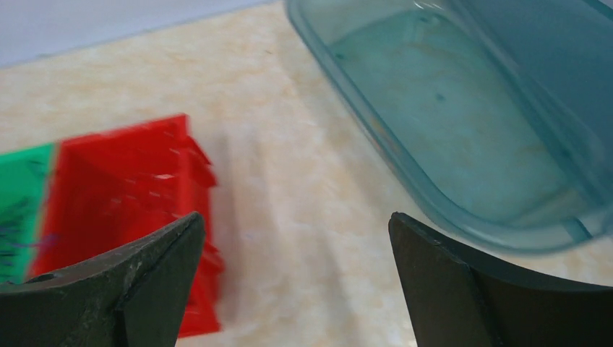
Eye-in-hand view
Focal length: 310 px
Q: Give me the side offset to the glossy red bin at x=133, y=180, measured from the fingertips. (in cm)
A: 17.6 centimeters left
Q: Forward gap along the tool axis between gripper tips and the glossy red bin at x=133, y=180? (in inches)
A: 4.9 inches
